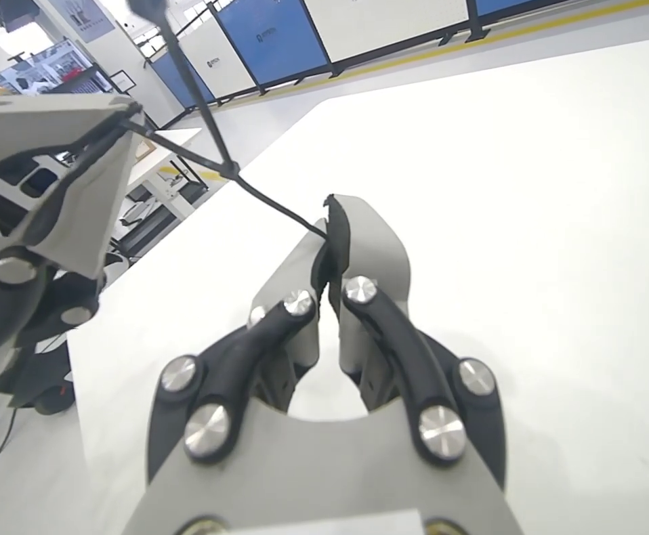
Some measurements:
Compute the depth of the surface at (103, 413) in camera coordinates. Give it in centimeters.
31.5 cm or so.
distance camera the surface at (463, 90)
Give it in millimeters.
The surface at (463, 90) sits about 339 mm away.
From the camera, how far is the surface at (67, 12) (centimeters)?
The surface at (67, 12) sits about 226.7 cm away.
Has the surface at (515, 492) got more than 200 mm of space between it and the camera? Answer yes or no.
no
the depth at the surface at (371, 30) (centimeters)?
Around 163.2 cm.
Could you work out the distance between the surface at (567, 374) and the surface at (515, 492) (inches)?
Close to 2.3 in.
